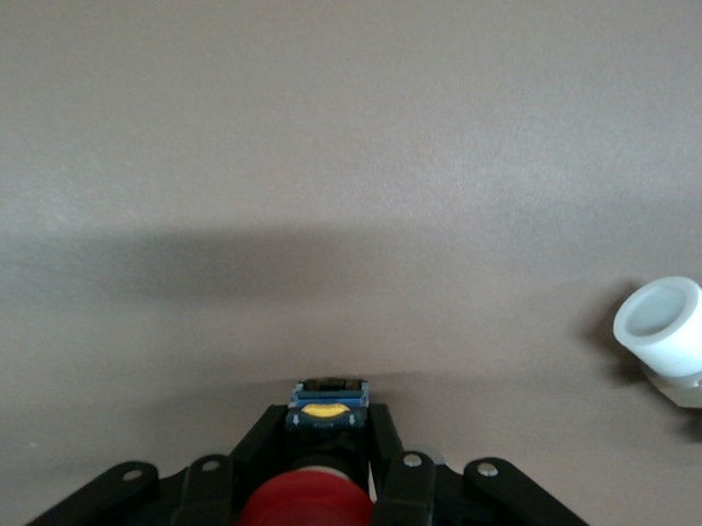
Let me know the depth of the red button at (x=304, y=499).
It's roughly 10.8 cm from the lens.

what is distance of the white fitting at (x=664, y=329) to the camera
The depth is 15.3 cm.

Camera-to-spot at (x=323, y=368) range?
Its depth is about 18.2 cm.

How far do you reckon the spot at (x=347, y=118) is from the white fitting at (x=664, y=329)?
roughly 14.3 cm

Depth reading at the spot at (x=485, y=339)?
Looks like 18.1 cm.

What is the Euclidean distance between the spot at (x=485, y=339) and the spot at (x=457, y=409)?
Around 3.3 cm, point to point.

Check whether the distance from the camera to the spot at (x=331, y=511) is below 20 cm. (Y/N)
Y

Tell me if the spot at (x=17, y=114) is beyond 7 cm from the camera. (Y/N)
Y

